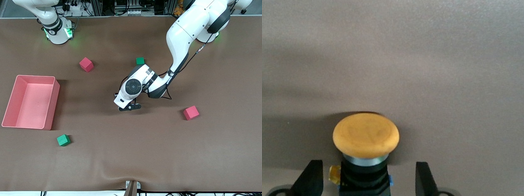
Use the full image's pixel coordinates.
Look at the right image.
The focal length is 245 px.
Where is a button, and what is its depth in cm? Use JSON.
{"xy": [365, 135], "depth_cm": 13.7}
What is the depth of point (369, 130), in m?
0.141
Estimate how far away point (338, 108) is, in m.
0.153
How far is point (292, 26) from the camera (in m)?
0.130
